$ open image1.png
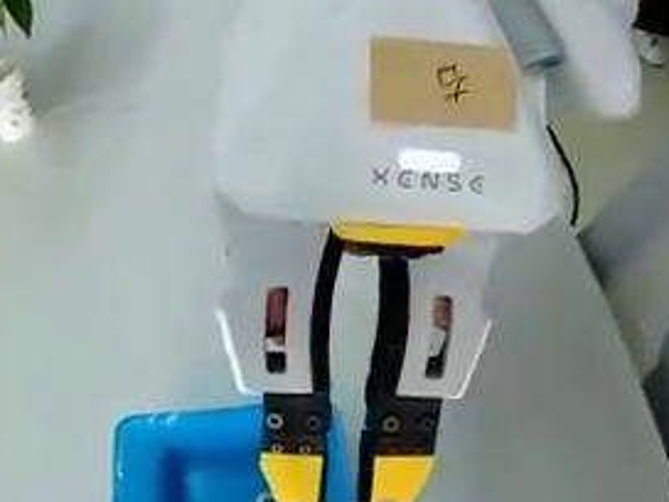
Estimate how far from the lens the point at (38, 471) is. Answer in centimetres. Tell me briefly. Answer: Depth: 28cm.
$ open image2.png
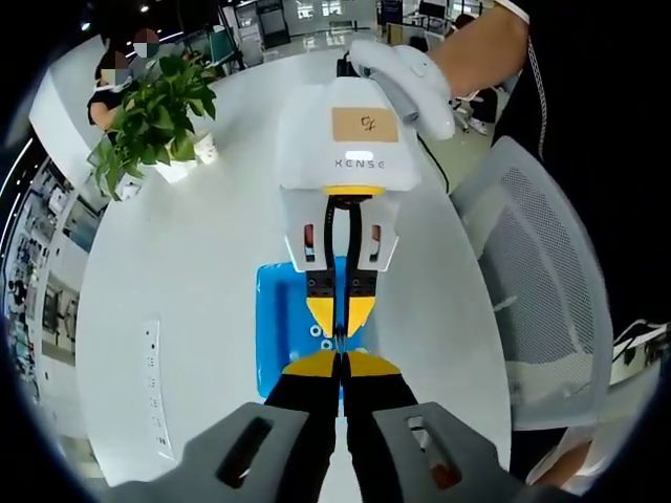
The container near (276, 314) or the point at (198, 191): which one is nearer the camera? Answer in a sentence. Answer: It's the container near (276, 314).
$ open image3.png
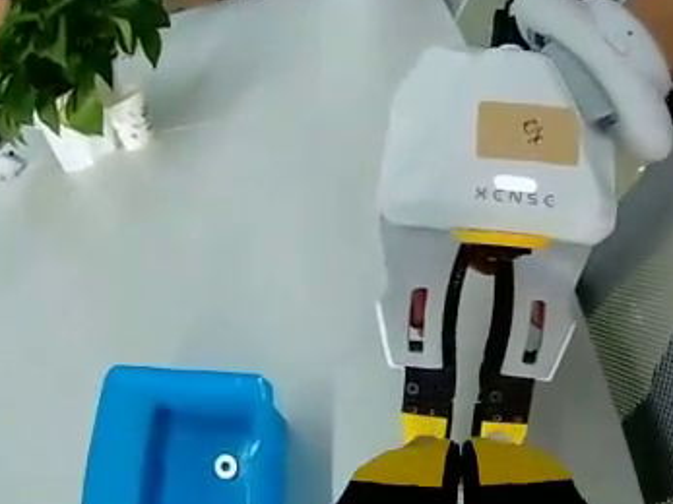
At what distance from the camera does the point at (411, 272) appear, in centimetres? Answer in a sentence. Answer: It's 16cm away.
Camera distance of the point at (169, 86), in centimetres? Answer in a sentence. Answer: Its depth is about 72cm.
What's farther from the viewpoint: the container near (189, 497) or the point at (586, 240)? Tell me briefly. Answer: Farther: the container near (189, 497)
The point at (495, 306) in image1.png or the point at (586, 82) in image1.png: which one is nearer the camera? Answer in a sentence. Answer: The closer one is the point at (586, 82) in image1.png.
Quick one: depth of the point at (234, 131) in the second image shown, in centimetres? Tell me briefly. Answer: Looks like 55cm.
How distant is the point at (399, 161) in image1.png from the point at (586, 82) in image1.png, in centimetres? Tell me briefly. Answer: Straight line: 4cm.
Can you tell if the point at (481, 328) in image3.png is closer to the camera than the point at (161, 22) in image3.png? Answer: yes
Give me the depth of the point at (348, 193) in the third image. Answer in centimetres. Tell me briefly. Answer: About 39cm from the camera.
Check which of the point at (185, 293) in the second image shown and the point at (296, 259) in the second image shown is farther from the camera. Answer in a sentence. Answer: The point at (185, 293) in the second image shown is the farther one.
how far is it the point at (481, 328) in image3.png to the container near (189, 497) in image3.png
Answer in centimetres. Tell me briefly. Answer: Close to 23cm.
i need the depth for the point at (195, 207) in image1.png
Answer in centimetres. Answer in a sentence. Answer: I'd estimate 42cm.
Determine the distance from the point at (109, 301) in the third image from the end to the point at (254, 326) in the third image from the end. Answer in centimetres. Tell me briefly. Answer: Around 26cm.
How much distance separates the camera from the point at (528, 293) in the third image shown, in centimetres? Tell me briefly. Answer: Close to 15cm.
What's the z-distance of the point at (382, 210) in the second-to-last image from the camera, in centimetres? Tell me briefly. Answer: Maybe 15cm.
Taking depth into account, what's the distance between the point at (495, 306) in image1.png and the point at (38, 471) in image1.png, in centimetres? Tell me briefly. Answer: Around 34cm, point to point.
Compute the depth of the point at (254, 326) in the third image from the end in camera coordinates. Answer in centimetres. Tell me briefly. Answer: Looks like 15cm.
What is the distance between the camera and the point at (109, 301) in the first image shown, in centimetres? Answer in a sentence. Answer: It's roughly 36cm from the lens.
